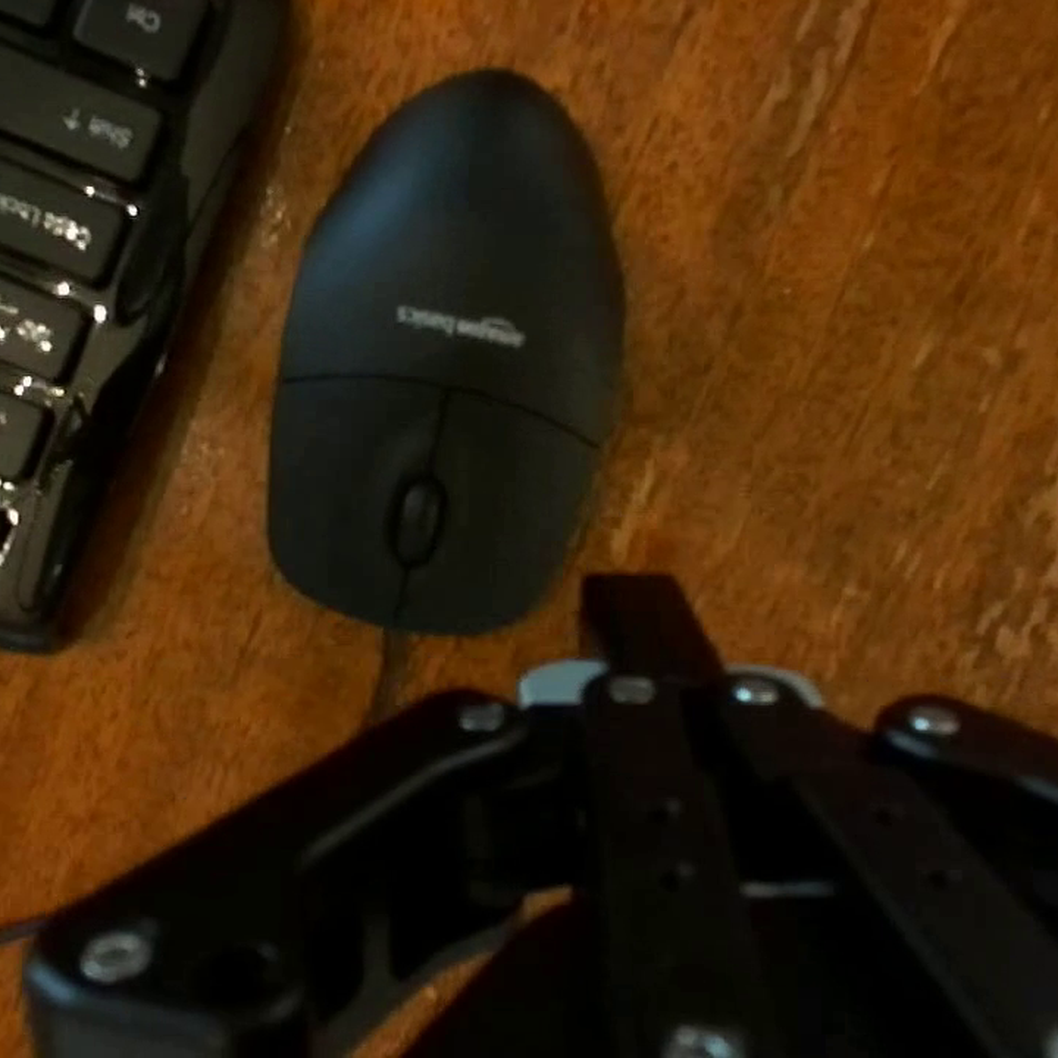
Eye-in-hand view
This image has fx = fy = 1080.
What's the grasp width for the black mouse at pixel (451, 353)? Report lengths in cm. Leave out the unit.
6.1
Could you estimate how far the black mouse at pixel (451, 353) is from the camera? Report lengths in cm. Leave out the unit.
18.1
How big is the black mouse at pixel (451, 353) along its longest side? Report lengths in cm. Leave out the unit.
10.4
